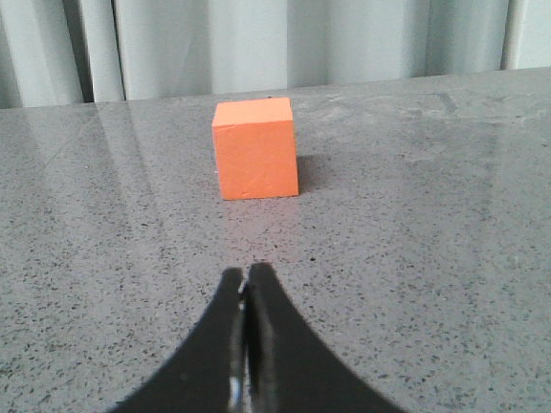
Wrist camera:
Operator: Is the orange cube's width bigger than 3 cm?
Robot: yes
Operator: Guess how far the orange cube is from the lens. Round it. Tell me briefly.
Robot: 34 cm or so.
